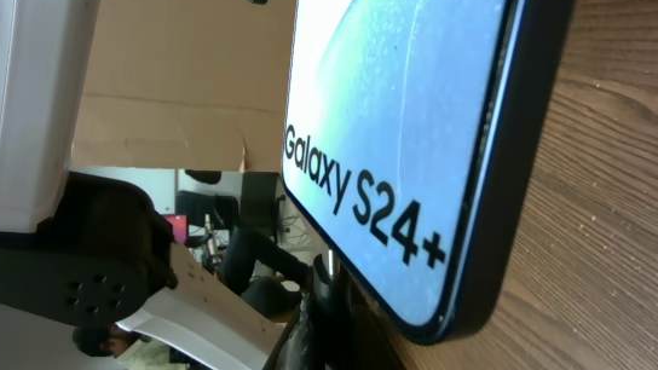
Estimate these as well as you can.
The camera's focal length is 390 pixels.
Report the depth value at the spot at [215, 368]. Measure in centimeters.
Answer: 35.4 centimeters or so.
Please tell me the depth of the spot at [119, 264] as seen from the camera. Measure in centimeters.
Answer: The depth is 25.2 centimeters.
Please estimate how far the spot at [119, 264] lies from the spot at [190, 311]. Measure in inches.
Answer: Around 3.3 inches.
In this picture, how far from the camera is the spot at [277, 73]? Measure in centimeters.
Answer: 90.2 centimeters, roughly.
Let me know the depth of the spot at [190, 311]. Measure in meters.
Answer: I'd estimate 0.316 meters.
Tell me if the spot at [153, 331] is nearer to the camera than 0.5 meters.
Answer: Yes.
